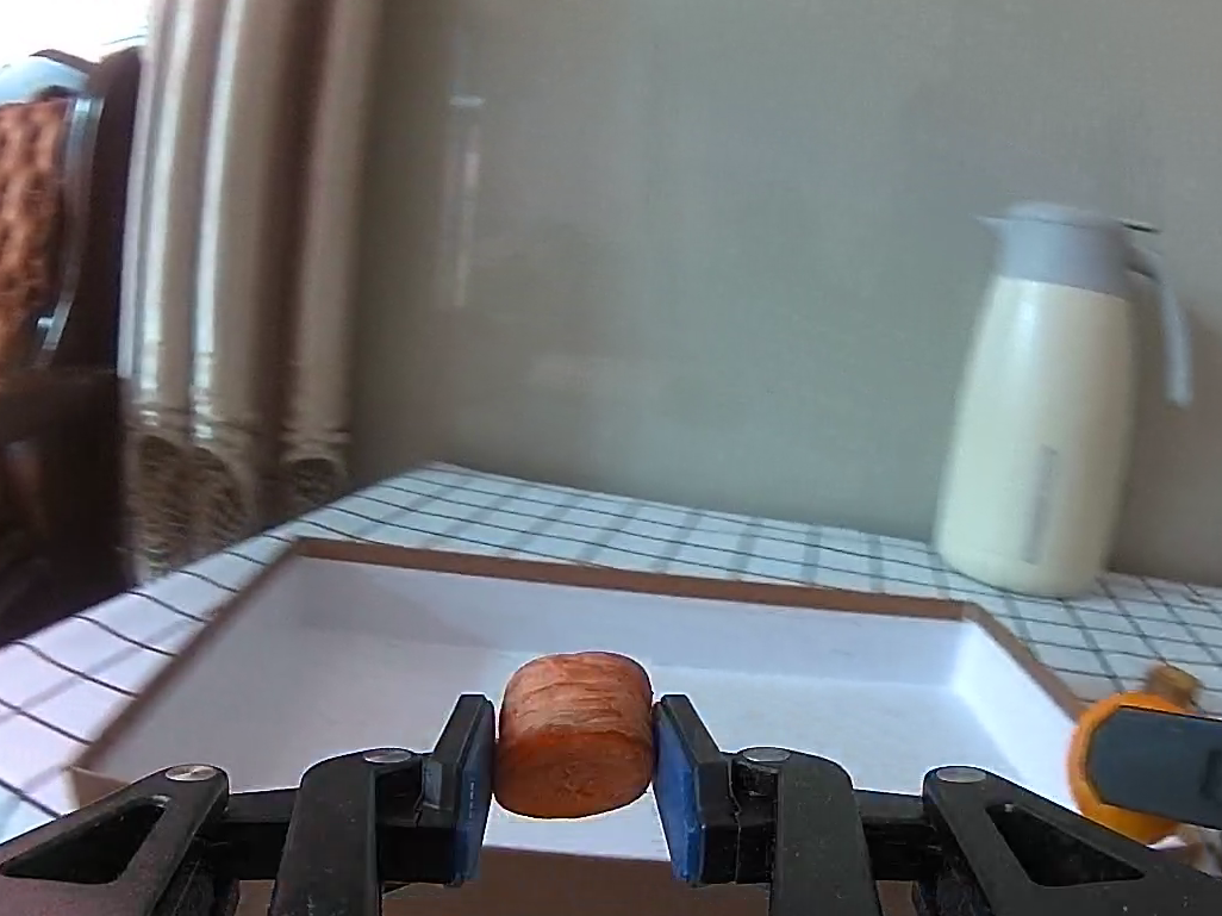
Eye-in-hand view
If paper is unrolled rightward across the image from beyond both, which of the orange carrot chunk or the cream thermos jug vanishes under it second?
the cream thermos jug
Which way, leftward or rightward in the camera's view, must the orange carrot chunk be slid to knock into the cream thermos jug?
rightward
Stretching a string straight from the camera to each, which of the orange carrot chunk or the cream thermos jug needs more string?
the cream thermos jug
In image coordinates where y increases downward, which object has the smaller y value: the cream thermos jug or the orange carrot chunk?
the cream thermos jug
